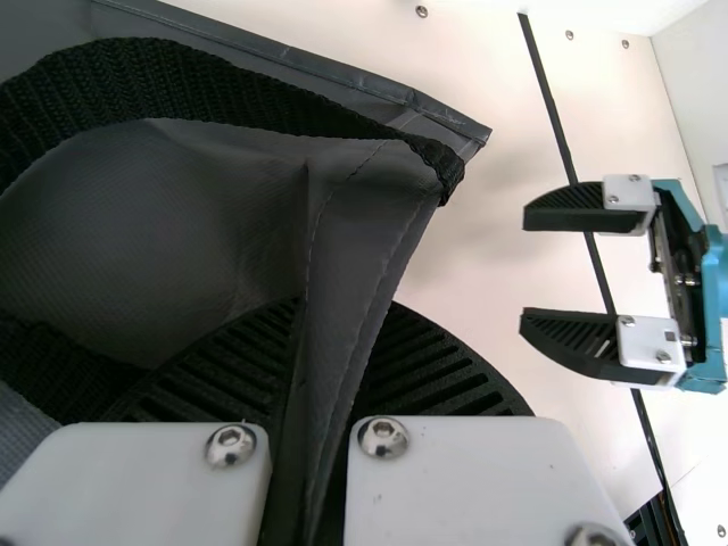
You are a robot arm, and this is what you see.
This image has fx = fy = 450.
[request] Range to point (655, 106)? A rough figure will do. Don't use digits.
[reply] Sixty-eight centimetres.
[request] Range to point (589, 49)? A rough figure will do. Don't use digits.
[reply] Sixty-two centimetres.
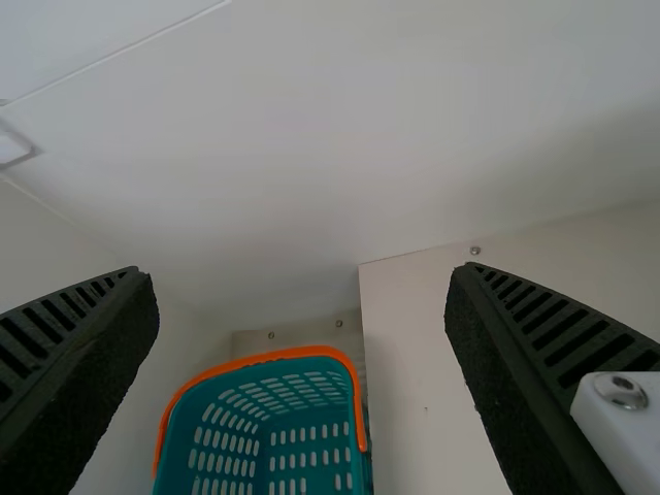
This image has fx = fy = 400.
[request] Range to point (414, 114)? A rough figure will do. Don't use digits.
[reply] Forty-two centimetres.
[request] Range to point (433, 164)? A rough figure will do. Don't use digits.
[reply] Forty-seven centimetres.
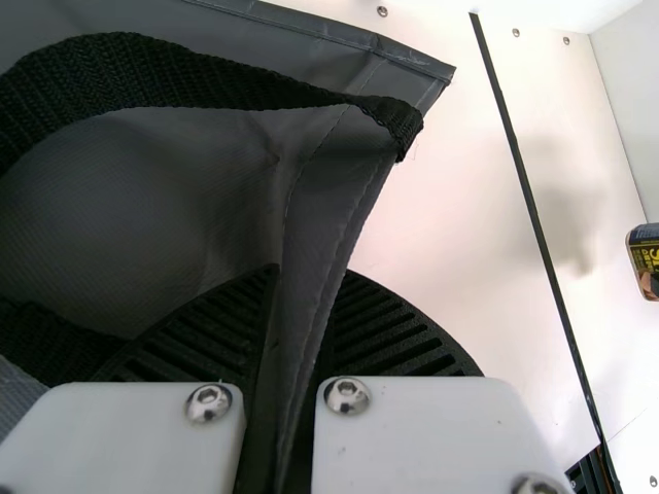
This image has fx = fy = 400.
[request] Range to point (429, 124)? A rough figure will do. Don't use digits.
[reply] Forty-eight centimetres.
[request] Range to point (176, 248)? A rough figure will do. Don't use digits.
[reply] Twenty-three centimetres.
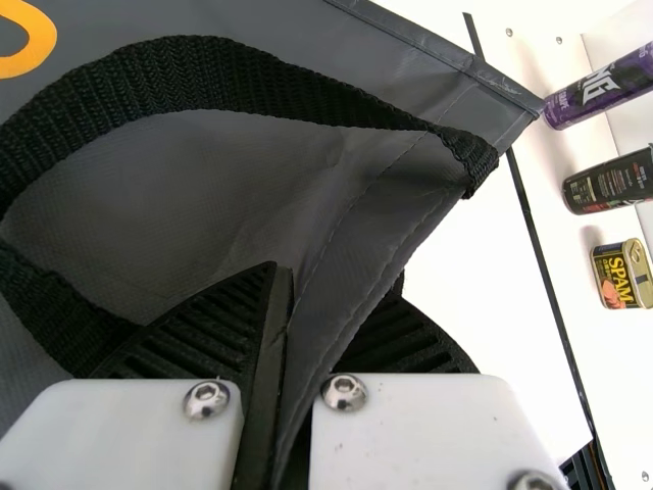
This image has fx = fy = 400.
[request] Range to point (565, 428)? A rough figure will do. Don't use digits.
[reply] Forty-nine centimetres.
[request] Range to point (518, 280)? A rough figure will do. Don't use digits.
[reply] Fifty centimetres.
